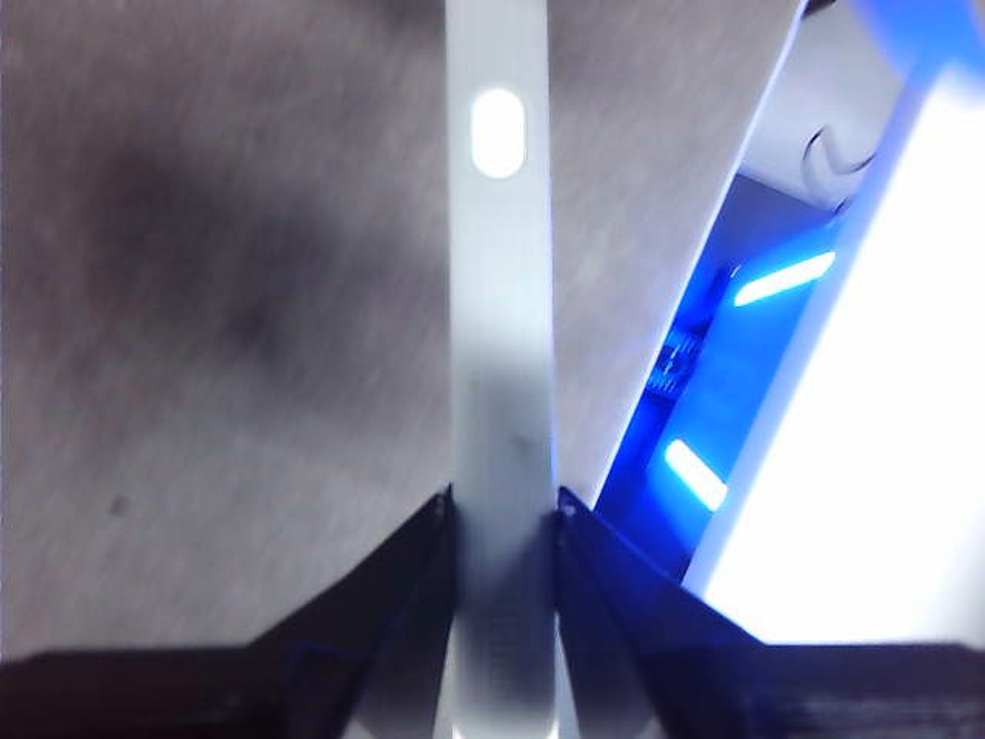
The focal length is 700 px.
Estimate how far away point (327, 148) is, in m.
0.239
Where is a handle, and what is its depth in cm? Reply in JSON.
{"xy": [500, 308], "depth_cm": 11.4}
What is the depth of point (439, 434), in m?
0.246
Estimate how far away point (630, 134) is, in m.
0.243
